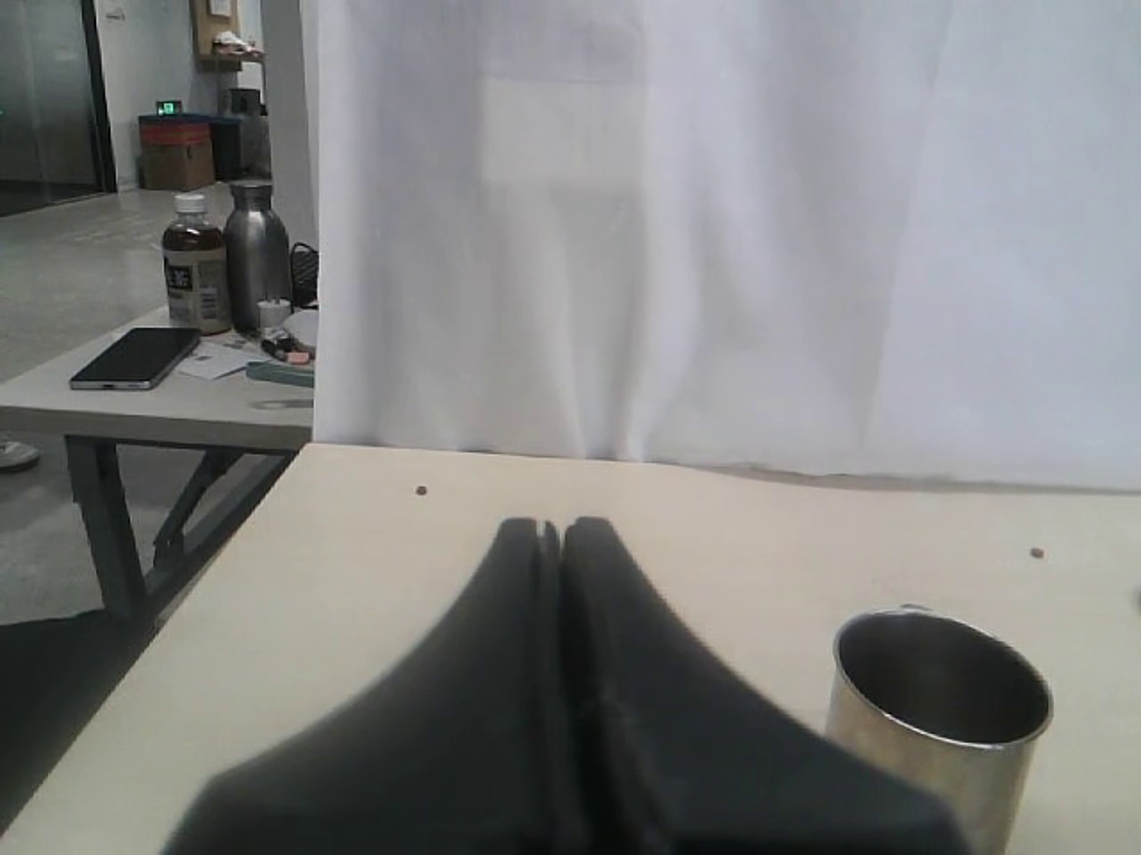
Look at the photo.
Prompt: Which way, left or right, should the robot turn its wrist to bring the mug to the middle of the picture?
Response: right

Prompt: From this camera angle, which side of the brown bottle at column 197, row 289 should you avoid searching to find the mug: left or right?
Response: left

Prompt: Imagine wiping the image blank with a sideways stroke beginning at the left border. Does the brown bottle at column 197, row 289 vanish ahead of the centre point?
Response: yes

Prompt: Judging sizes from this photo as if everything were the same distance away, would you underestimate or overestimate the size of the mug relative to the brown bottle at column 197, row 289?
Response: overestimate

